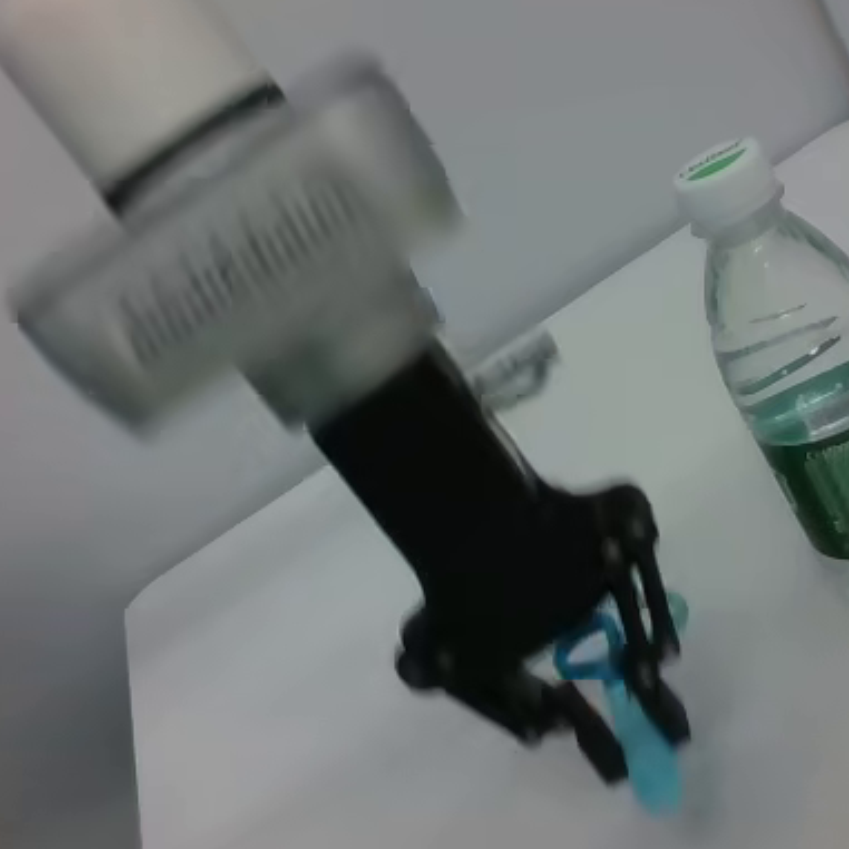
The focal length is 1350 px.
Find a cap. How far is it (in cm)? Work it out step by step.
Location: (727, 183)
Edge pixels: (680, 207), (768, 163)
Size in pixels = √((768 - 680)² + (207 - 163)²) = 98 px
Physical size ≈ 3.0 cm
Depth = focal length × physical size / size in pixels = 1350 × 3.0 / 98 = 41.3 cm
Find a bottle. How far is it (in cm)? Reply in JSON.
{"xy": [821, 384], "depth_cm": 44.7}
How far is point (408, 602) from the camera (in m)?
0.678
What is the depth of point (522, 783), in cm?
51.9
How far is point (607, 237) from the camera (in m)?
0.903
